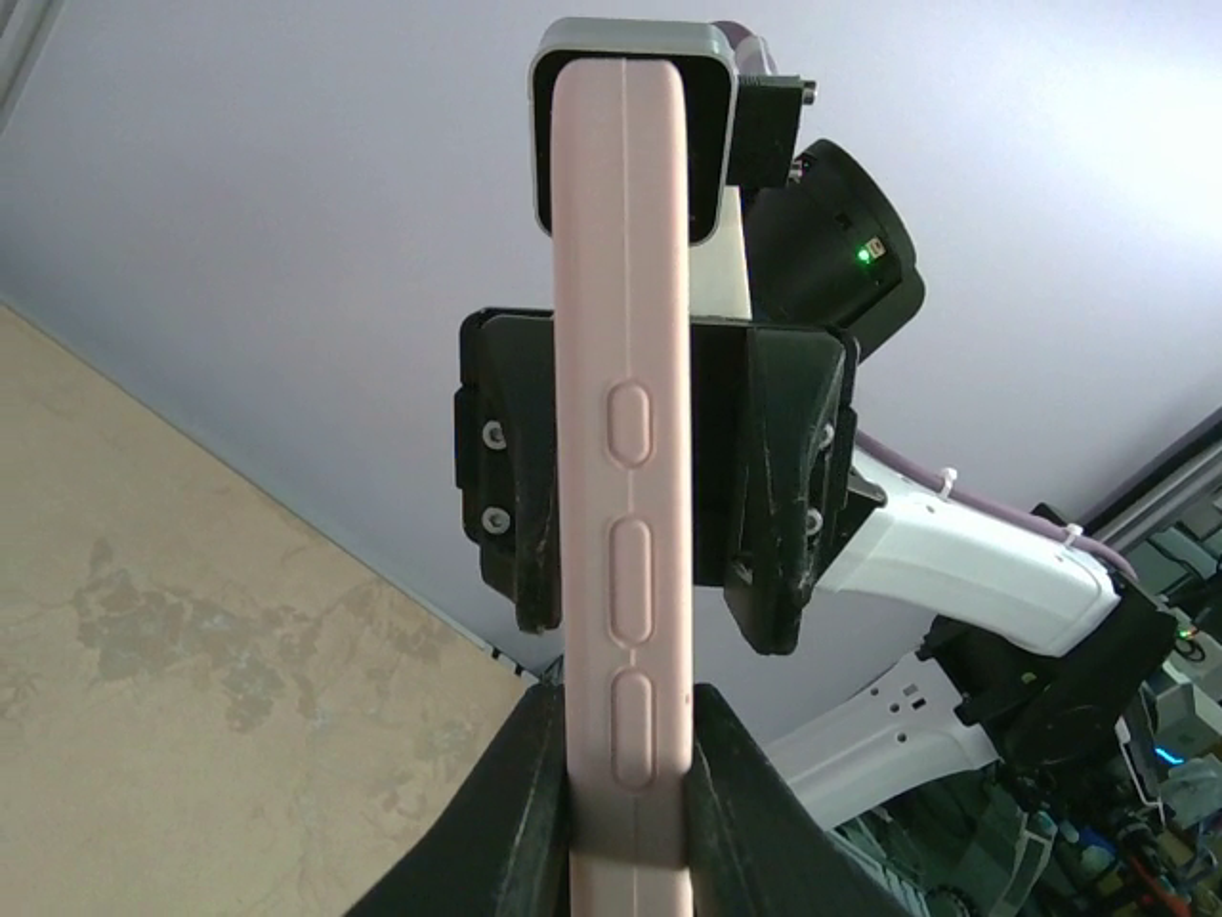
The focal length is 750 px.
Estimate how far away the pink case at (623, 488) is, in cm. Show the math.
Actual span ≈ 1.2 cm
Opposite edges: (560, 489), (689, 487)
Span in the image = sqrt((689 - 560)^2 + (489 - 487)^2) = 129 px
Distance = focal length * actual span / span in the image = 750 * 1.2 / 129 = 7.0 cm
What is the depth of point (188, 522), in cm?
58.9
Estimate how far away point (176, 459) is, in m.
0.63
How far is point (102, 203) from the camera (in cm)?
65.5
